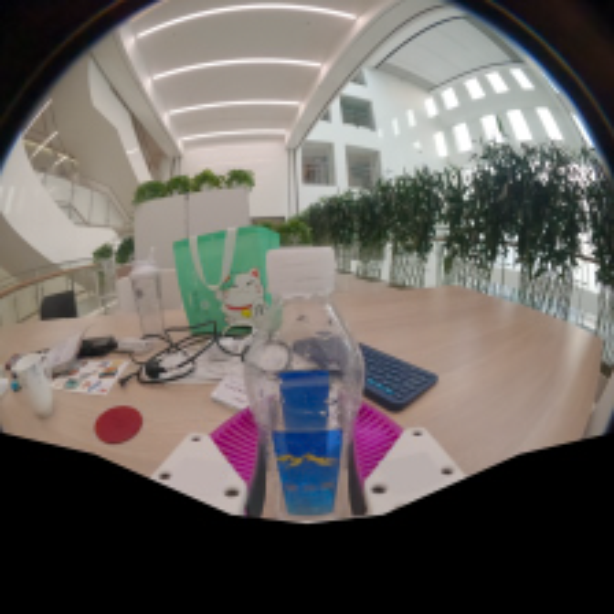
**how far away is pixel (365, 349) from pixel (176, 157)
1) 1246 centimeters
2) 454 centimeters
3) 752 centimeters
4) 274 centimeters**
3

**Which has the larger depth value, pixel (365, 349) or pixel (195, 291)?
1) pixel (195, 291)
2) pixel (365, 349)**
1

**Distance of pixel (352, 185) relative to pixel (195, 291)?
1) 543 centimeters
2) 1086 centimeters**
1

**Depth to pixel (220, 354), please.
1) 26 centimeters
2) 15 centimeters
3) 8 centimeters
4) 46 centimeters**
4

